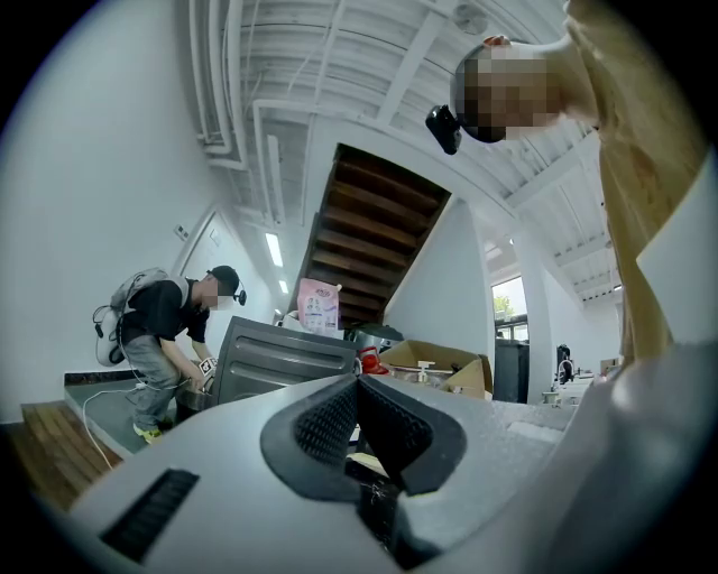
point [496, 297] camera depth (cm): 321
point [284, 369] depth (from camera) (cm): 56
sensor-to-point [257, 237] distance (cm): 283
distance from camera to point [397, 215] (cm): 182
